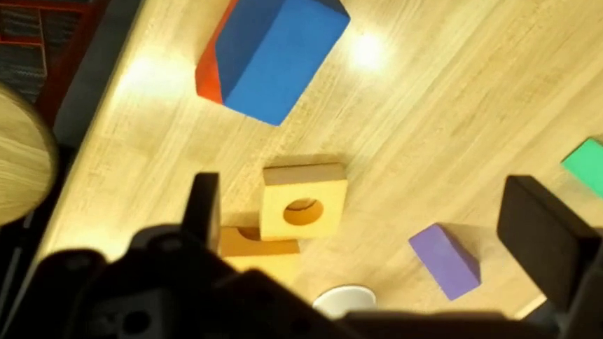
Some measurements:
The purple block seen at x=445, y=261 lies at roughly 55.3 cm from the camera.
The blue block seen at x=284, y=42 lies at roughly 25.8 cm from the camera.
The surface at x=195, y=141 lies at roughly 42.7 cm from the camera.
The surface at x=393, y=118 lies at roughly 44.7 cm from the camera.
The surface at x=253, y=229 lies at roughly 51.0 cm from the camera.
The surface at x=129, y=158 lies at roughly 42.8 cm from the camera.
